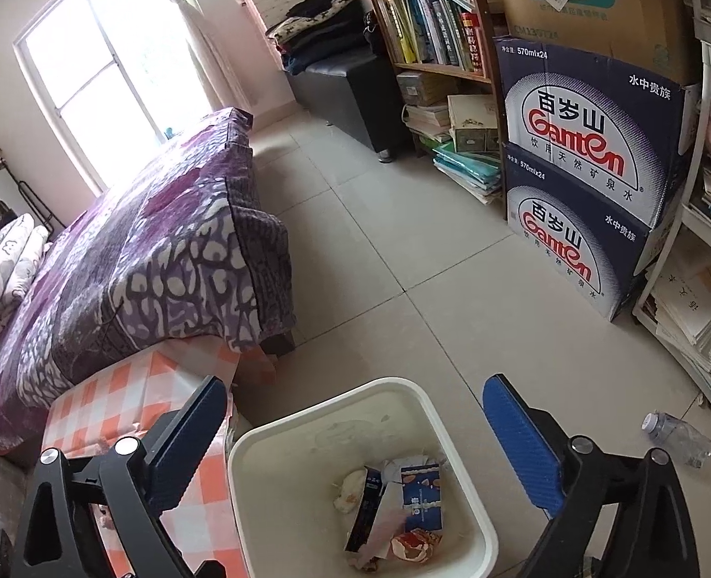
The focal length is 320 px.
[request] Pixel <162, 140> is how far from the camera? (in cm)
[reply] About 197.1 cm.
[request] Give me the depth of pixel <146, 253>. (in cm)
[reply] About 48.2 cm.
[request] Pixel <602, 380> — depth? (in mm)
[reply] About 433 mm.
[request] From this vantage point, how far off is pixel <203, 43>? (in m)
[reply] About 1.498 m.
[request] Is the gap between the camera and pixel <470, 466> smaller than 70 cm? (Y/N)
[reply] Y.
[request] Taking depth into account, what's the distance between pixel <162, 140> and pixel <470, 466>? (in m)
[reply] About 2.708 m.
